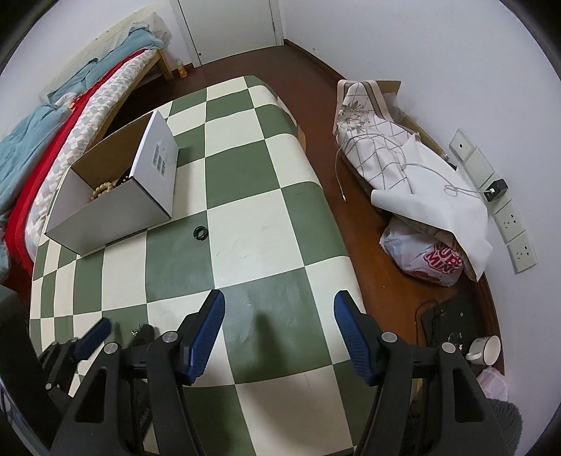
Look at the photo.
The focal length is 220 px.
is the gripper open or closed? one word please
open

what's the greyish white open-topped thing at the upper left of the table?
a box

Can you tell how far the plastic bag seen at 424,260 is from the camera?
18.1 inches

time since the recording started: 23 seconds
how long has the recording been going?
it's been going for 23 seconds.

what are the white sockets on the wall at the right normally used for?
they're used to plug in electrical devices and give them power.

